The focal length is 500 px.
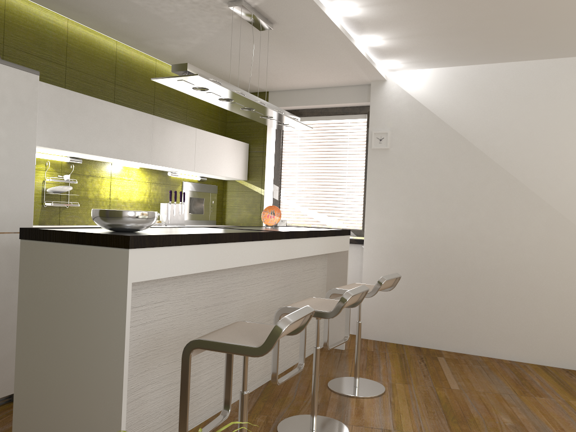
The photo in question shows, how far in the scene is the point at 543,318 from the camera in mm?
4474

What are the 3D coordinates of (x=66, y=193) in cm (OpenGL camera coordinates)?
(-175, 18, -395)

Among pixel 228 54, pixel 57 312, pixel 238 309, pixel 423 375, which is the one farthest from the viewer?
pixel 228 54

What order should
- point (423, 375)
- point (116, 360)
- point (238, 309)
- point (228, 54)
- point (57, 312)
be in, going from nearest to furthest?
point (116, 360), point (57, 312), point (238, 309), point (423, 375), point (228, 54)

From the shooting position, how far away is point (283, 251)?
3.39 meters

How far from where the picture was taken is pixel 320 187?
573 cm

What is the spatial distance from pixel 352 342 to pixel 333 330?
382 mm

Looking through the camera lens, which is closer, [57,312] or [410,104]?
[57,312]

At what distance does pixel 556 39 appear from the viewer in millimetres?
4016

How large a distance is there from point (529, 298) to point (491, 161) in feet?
4.27

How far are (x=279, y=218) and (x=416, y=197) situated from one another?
5.02 feet

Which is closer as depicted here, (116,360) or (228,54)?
(116,360)

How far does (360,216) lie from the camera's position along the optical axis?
5.52m

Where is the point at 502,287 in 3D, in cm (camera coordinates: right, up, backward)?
(198, -66, -462)

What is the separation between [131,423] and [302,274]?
2.09 m

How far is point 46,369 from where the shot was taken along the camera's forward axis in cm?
223

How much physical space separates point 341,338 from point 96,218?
2.96 meters

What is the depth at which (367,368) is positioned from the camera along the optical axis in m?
4.14

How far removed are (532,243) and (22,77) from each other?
4257mm

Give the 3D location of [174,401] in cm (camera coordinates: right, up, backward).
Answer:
(-61, -100, -270)

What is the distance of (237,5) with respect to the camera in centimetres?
333

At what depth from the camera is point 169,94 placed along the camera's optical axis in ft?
16.5

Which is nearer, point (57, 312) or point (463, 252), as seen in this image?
point (57, 312)
